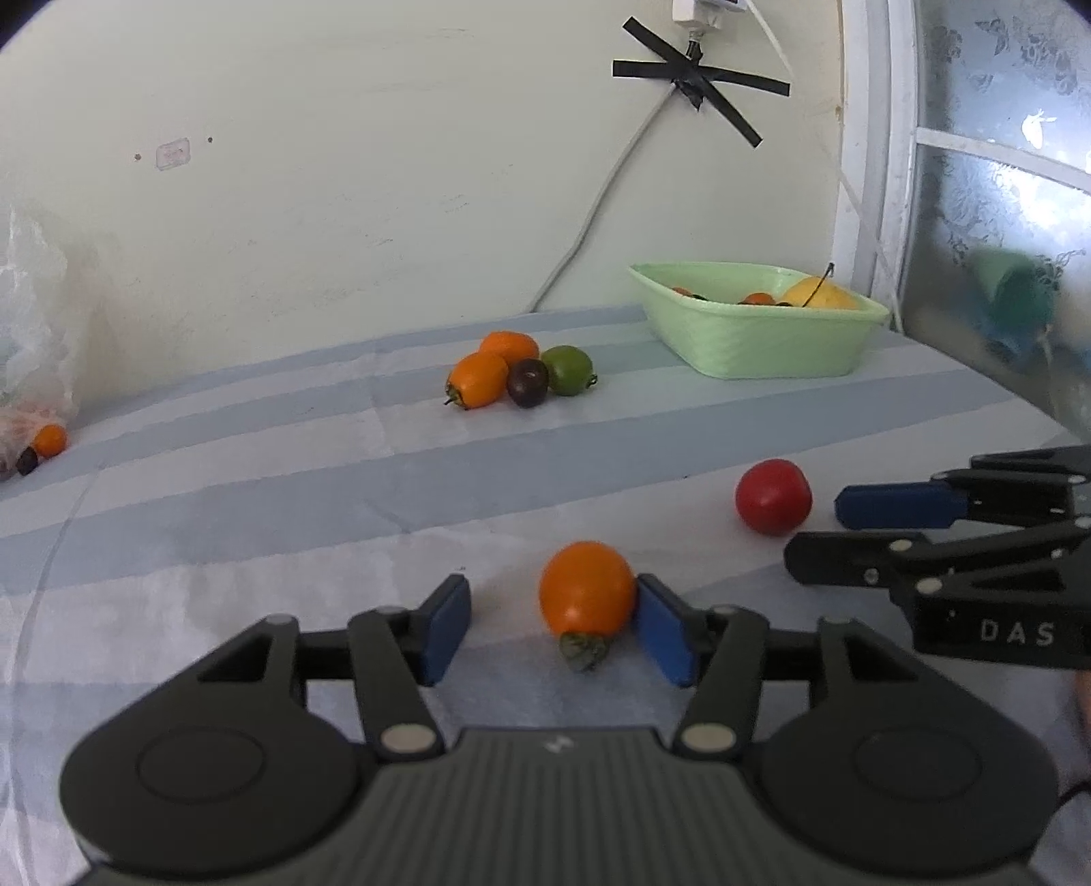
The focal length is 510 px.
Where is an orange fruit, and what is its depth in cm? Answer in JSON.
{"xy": [586, 591], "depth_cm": 13.7}
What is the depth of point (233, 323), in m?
0.38
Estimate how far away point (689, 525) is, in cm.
19.7
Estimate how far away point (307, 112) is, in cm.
31.0
